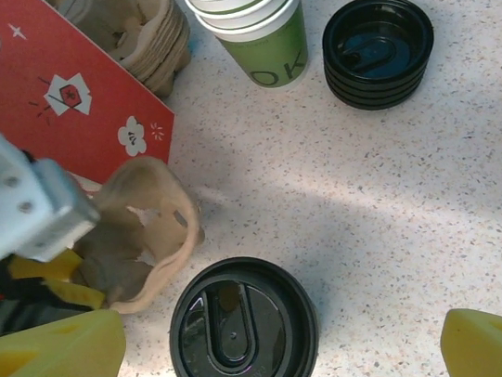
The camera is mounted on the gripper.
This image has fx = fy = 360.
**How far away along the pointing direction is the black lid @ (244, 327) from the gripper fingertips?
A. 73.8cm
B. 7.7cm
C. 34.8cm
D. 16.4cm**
B

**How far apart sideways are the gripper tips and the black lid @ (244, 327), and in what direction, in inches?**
Left: 0.7in.

